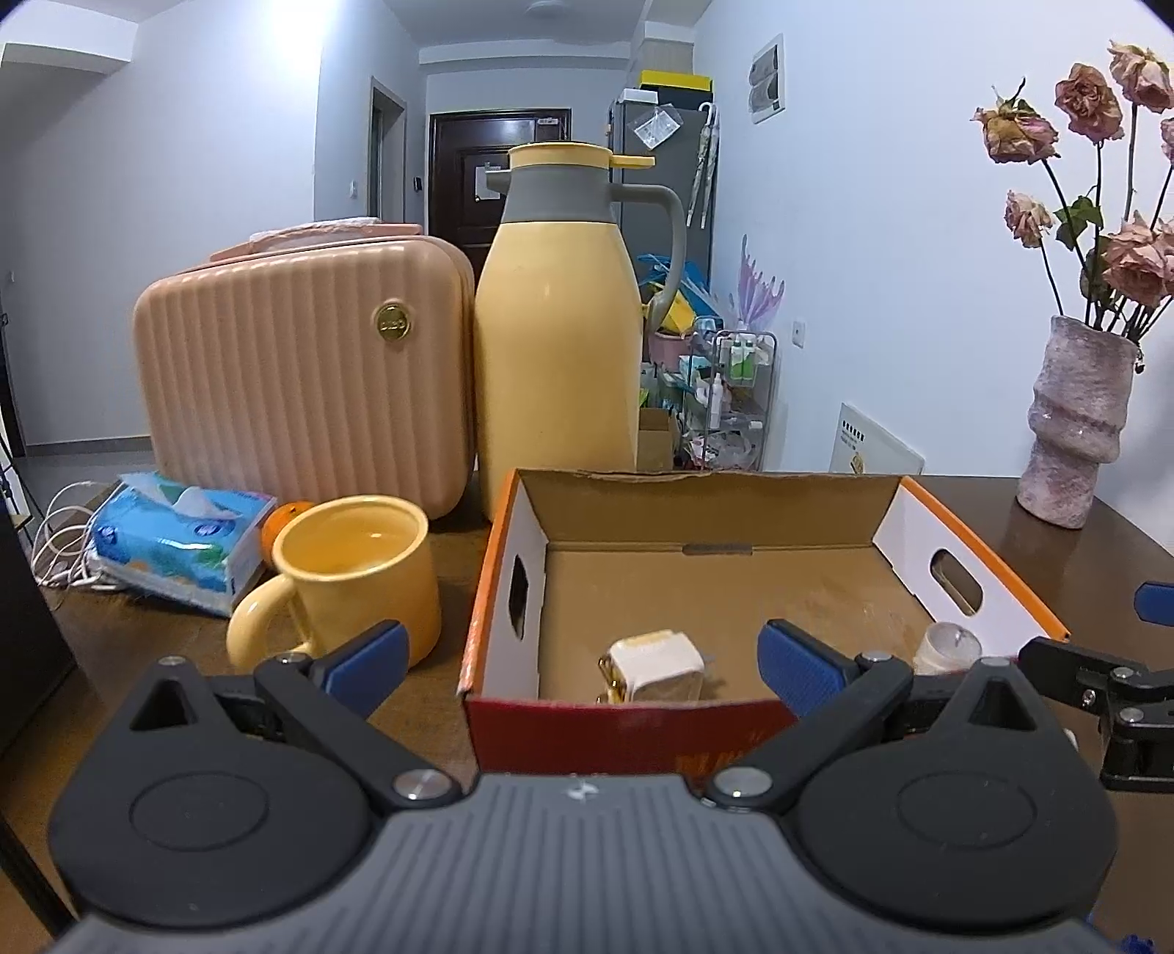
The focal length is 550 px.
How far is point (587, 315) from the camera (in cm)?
38.9
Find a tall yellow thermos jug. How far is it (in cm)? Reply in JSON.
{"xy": [560, 316], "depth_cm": 38.4}
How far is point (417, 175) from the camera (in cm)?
369.7
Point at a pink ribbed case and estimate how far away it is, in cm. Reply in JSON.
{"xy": [275, 385], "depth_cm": 37.4}
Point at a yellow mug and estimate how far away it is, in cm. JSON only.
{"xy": [344, 551], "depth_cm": 33.7}
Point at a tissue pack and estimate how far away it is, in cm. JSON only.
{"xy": [177, 541], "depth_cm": 30.0}
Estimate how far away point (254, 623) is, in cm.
24.1
